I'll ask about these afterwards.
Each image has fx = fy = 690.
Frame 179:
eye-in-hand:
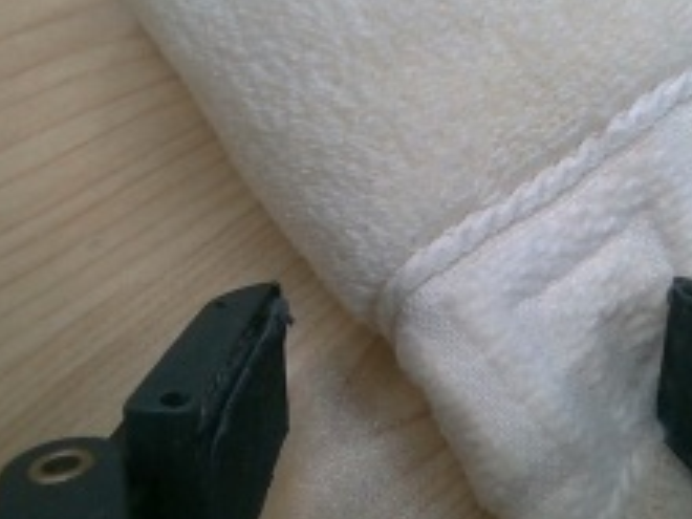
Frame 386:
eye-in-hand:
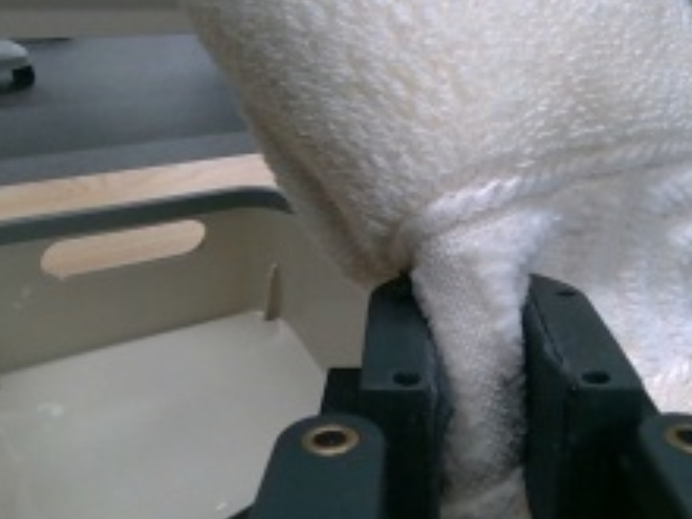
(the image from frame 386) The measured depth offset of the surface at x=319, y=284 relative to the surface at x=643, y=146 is 274mm.
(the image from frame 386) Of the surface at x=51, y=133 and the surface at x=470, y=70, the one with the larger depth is the surface at x=51, y=133.
